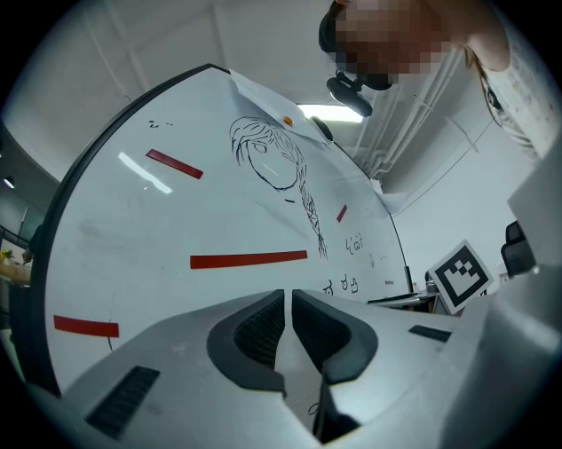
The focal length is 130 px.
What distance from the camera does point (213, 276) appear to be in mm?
98

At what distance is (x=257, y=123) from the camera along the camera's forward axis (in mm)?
219

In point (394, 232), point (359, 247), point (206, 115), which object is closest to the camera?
point (206, 115)

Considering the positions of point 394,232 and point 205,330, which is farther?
point 394,232

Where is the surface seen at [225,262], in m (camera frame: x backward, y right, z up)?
(-0.108, -0.047, -0.032)

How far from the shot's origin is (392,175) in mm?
2393

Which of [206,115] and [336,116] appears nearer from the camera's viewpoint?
[206,115]

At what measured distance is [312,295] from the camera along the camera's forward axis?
0.306 feet

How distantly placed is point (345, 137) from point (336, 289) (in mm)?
2926

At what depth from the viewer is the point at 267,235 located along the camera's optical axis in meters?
0.144

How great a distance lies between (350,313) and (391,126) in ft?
10.181

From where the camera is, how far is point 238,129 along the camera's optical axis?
0.593 feet

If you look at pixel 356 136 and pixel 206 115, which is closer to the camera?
pixel 206 115

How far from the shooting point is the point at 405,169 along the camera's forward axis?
80.18 inches

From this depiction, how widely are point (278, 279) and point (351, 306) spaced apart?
7.6 centimetres

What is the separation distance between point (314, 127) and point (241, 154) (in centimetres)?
37.7

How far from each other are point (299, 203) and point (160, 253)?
0.175 metres

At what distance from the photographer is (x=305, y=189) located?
0.223 metres

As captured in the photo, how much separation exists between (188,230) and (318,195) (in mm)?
211

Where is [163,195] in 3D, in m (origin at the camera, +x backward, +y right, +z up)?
(-0.094, -0.101, 0.025)

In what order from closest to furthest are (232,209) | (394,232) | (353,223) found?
(232,209) → (353,223) → (394,232)

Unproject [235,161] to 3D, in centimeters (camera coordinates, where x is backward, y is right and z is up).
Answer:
(-15.5, -5.7, 8.0)

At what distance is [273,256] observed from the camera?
13.7 centimetres
